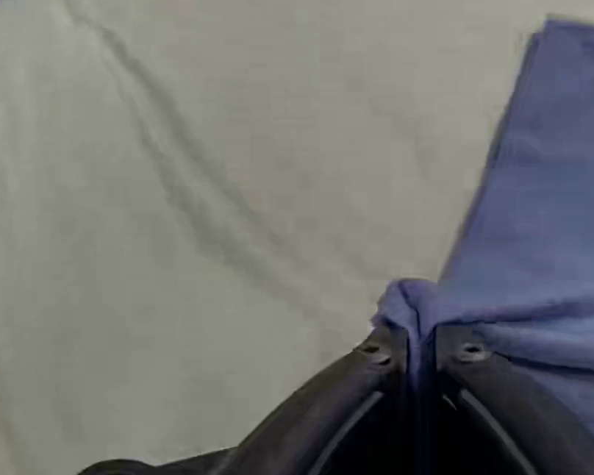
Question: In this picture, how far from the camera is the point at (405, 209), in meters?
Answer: about 0.226 m

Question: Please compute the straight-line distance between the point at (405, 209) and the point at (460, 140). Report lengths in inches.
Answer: about 2.7 in

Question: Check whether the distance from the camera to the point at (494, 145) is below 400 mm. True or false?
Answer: true

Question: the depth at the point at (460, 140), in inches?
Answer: about 9.8 in

